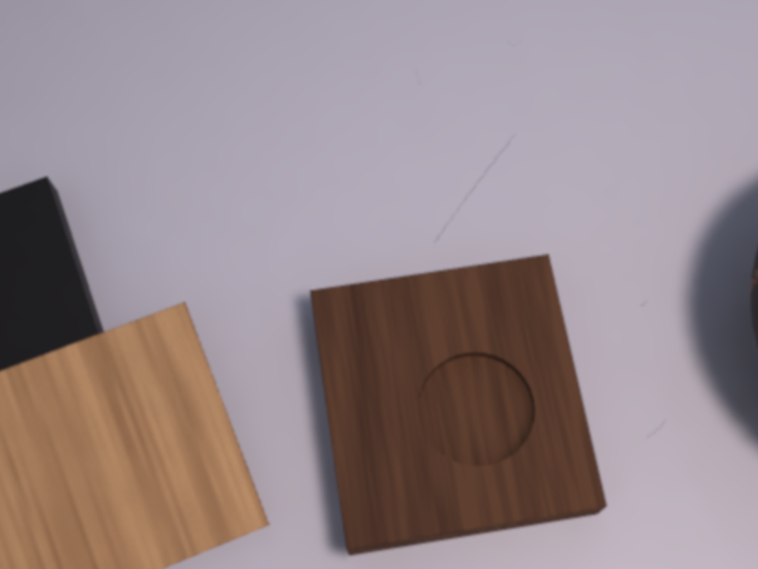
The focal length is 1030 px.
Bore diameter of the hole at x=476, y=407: 4.4 centimetres
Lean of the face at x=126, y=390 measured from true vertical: 78°
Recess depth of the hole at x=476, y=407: 0.5 centimetres
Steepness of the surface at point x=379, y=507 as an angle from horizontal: 0°
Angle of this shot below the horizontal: 69°
